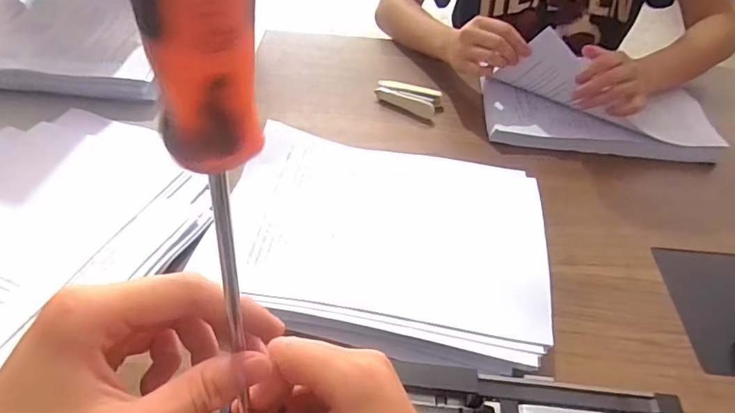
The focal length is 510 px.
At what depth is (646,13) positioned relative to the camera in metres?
0.960

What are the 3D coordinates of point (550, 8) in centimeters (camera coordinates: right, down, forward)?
(32.9, -35.7, 92.6)

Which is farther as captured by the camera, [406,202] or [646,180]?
[646,180]

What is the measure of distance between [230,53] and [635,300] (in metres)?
0.509

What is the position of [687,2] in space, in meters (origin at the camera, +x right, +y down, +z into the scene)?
(0.539, -0.344, 0.867)

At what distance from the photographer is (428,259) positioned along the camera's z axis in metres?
0.506

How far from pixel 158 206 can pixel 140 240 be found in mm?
60

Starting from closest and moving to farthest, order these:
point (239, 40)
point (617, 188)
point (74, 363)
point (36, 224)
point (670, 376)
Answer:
1. point (239, 40)
2. point (74, 363)
3. point (670, 376)
4. point (36, 224)
5. point (617, 188)

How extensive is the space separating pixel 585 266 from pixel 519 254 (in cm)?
9.4

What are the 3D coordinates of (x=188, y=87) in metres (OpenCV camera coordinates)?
(-0.043, -0.028, 0.122)

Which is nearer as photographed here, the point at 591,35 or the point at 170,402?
the point at 170,402

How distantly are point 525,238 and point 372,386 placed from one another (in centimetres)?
31.0

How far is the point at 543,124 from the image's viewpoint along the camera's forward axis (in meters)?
0.688

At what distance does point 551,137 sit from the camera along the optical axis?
66.9cm

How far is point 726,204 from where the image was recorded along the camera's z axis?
65.2 cm

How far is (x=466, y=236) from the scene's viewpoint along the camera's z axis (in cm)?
52.3

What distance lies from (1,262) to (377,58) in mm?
583

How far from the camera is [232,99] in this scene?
13.1 centimetres

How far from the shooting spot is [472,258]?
0.500 m

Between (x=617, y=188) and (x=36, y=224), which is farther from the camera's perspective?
(x=617, y=188)

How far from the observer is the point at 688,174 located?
68.5 cm

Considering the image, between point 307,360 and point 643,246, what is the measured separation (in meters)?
0.462

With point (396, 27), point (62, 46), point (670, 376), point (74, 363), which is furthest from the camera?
point (396, 27)
